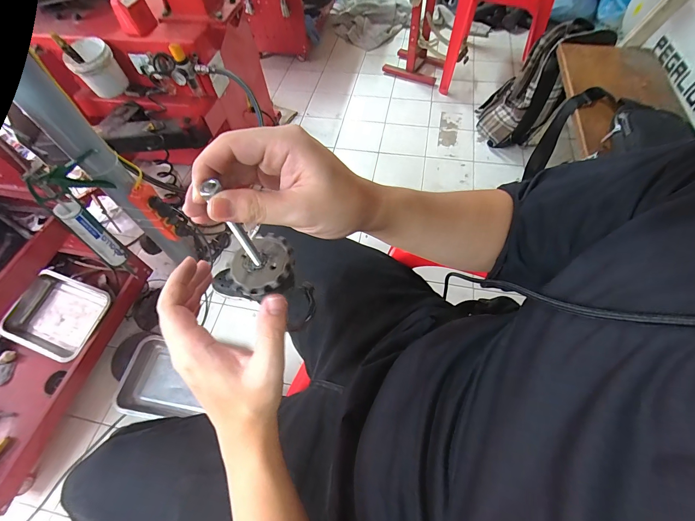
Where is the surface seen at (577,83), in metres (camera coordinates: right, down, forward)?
(0.662, -0.509, 0.913)

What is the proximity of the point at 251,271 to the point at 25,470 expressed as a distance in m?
1.111

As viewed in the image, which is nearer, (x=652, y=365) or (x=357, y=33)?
(x=652, y=365)

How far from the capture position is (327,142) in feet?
5.010

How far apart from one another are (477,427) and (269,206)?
204 mm

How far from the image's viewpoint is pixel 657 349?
5.96 inches

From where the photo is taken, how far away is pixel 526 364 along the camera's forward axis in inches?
8.27

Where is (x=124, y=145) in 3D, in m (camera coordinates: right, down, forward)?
(-0.712, -0.367, 1.014)

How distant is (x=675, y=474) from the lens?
0.122 m

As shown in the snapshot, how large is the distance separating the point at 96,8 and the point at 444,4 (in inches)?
79.70

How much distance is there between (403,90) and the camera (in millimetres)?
1698

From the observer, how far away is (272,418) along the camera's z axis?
23.9 centimetres

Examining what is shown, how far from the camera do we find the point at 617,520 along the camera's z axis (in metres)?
0.124

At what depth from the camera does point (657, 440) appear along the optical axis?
0.435 ft

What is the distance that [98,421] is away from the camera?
0.923 meters

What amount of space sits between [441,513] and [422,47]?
1.986 m

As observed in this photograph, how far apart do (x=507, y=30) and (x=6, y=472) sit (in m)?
3.072

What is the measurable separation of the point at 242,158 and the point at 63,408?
113.7 centimetres

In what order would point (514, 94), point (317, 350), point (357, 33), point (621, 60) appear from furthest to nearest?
point (357, 33) > point (514, 94) > point (621, 60) > point (317, 350)

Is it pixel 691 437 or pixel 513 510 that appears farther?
pixel 513 510

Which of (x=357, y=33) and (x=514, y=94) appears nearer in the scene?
(x=514, y=94)

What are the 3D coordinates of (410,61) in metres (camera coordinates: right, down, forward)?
(0.346, -1.090, 1.745)

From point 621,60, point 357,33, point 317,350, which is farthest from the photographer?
point 357,33
